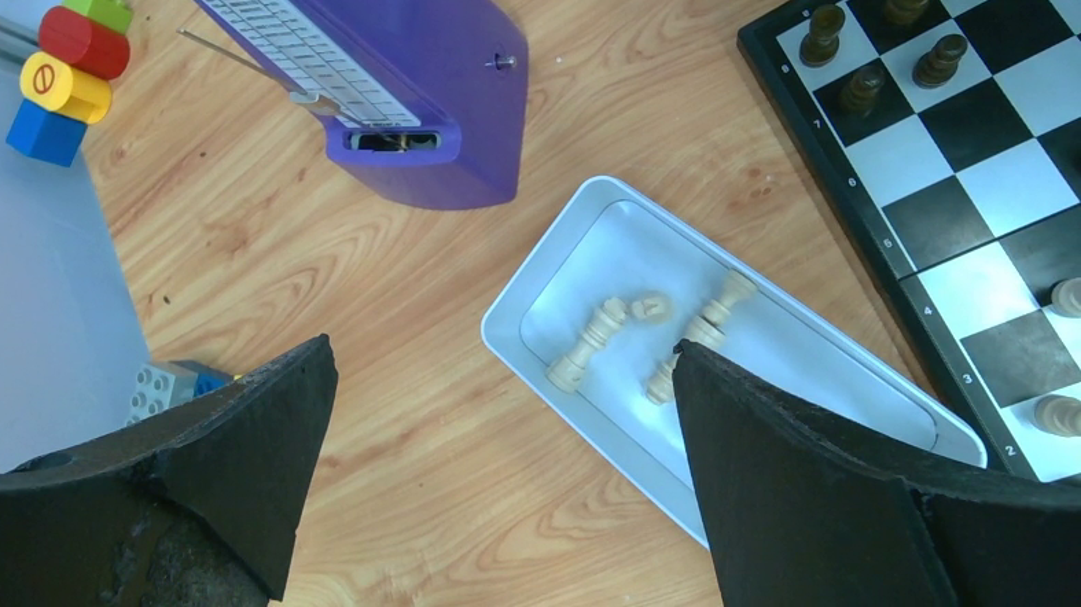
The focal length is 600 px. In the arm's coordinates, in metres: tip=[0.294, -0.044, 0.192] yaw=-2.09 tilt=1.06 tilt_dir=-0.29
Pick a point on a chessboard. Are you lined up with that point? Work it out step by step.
Chessboard: at (945, 168)
Where the gripper would land if it went straight down: (633, 357)
Offset right in the picture ~ 0.141 m
Offset up in the picture ~ 0.083 m
Picture right, in the arm's axes = (cos(yaw), sin(yaw)) = (cos(-2.09), sin(-2.09)) = (-0.496, -0.868)
Picture up, in the arm's axes = (-sin(yaw), cos(yaw)) = (0.868, -0.496)
Move = offset right * picture right + offset up * picture up = 0.141 * (-0.496, -0.868) + 0.083 * (0.868, -0.496) = (0.002, -0.164) m
New position = tip + move = (0.294, -0.044) + (0.002, -0.164) = (0.296, -0.208) m
Length of the move = sqrt(0.002**2 + (-0.164)**2) = 0.164 m
Lined up (within 0.02 m)? 0.164 >= 0.02, so no
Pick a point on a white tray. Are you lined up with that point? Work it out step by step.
White tray: at (617, 249)
Where the gripper would land if it went straight down: (633, 357)
Offset right in the picture ~ -0.006 m
Offset up in the picture ~ 0.057 m
Picture right, in the arm's axes = (cos(yaw), sin(yaw)) = (cos(-2.09), sin(-2.09)) = (-0.496, -0.868)
Picture up, in the arm's axes = (-sin(yaw), cos(yaw)) = (0.868, -0.496)
Move = offset right * picture right + offset up * picture up = -0.006 * (-0.496, -0.868) + 0.057 * (0.868, -0.496) = (0.052, -0.023) m
New position = tip + move = (0.294, -0.044) + (0.052, -0.023) = (0.346, -0.067) m
Length of the move = sqrt(0.052**2 + (-0.023)**2) = 0.057 m
Lined up (within 0.02 m)? 0.057 >= 0.02, so no
